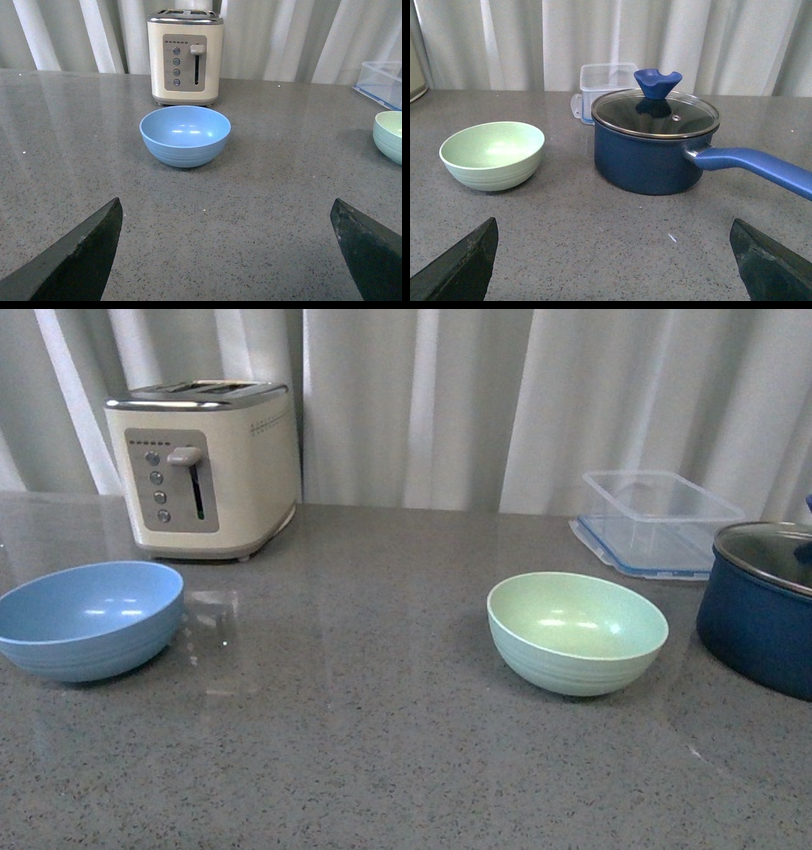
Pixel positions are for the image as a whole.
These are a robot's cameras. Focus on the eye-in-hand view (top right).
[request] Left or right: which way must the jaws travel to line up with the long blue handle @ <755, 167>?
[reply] right
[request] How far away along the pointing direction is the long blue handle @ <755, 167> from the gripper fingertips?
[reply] 14.8cm
